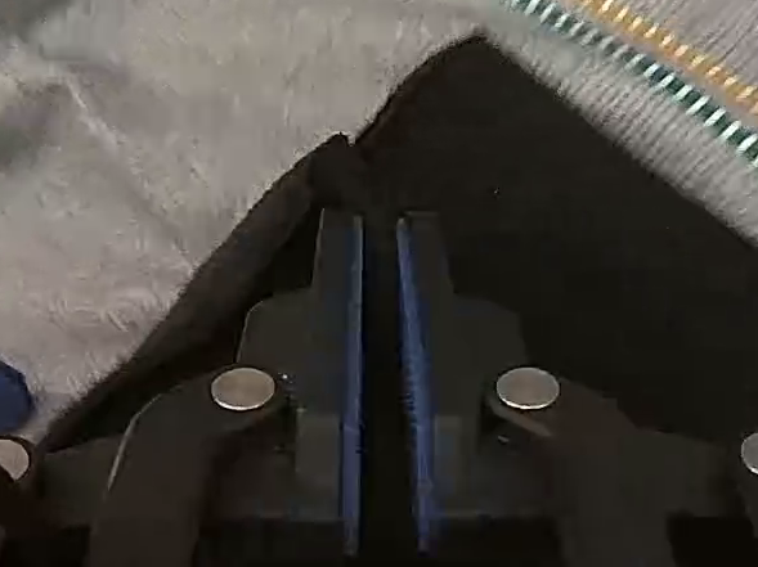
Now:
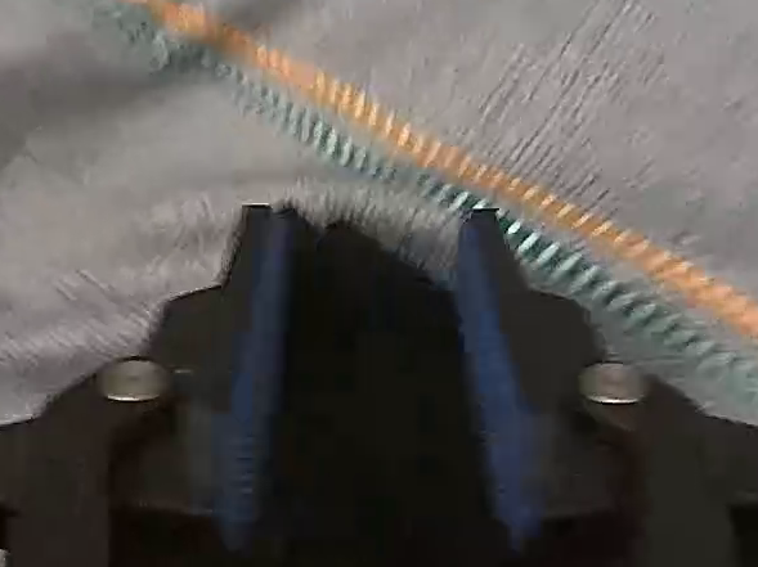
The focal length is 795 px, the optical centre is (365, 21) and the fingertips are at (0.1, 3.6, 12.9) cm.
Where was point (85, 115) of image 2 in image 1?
out of view
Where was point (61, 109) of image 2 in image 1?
out of view
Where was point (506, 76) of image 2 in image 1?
out of view
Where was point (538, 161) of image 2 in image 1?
[673, 11]
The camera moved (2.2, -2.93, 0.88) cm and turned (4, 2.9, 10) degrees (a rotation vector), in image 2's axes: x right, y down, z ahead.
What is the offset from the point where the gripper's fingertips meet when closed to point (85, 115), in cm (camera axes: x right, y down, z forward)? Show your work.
In image 1: out of view, so can't triangulate
Depth by eye ≈ 17.1 cm
Right of the camera ≈ -6.3 cm
Down from the camera ≈ 2.1 cm
From the fingertips = (right, down, depth) - fingertips = (-6.3, 2.1, 17.1) - (0.1, 3.6, 12.9) = (-6.4, -1.5, 4.2) cm
Would closing now pinch that exact spot? no
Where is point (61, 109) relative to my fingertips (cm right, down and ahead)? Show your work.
In image 1: out of view, so can't triangulate
Depth by eye ≈ 16.9 cm
Right of the camera ≈ -6.9 cm
Down from the camera ≈ 2.0 cm
From the fingertips = (right, down, depth) - fingertips = (-6.9, 2.0, 16.9) - (0.1, 3.6, 12.9) = (-7.0, -1.6, 4.0) cm
Would closing now pinch that exact spot? no
